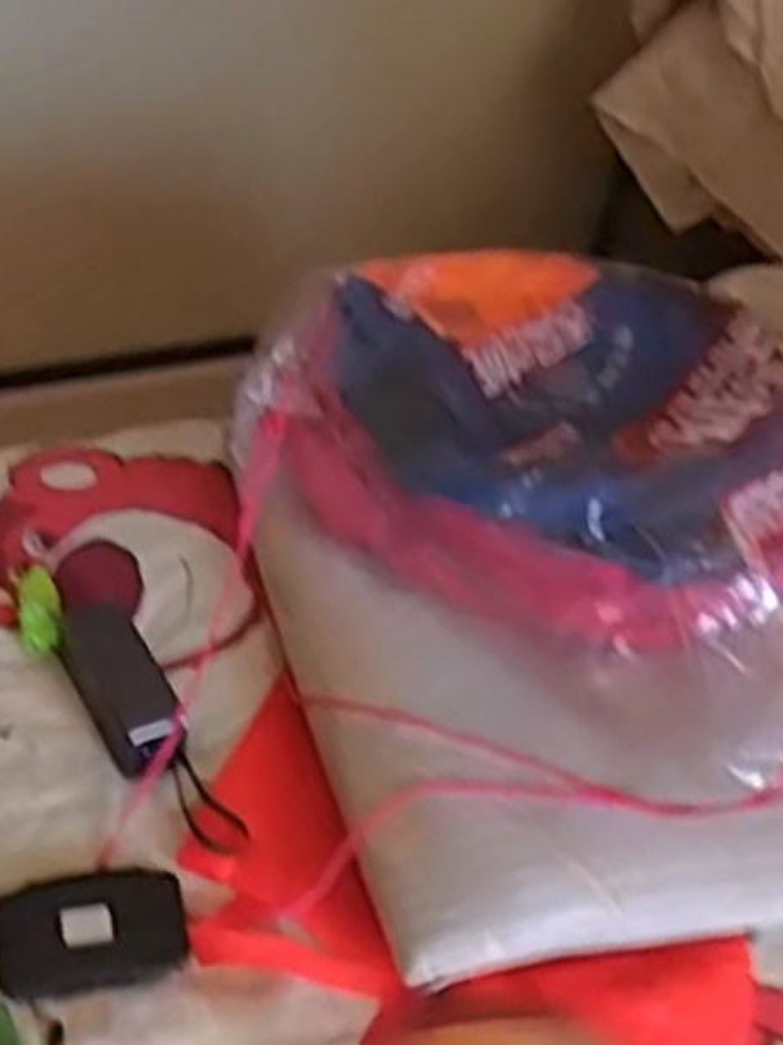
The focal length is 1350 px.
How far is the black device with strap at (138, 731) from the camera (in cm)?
95.3
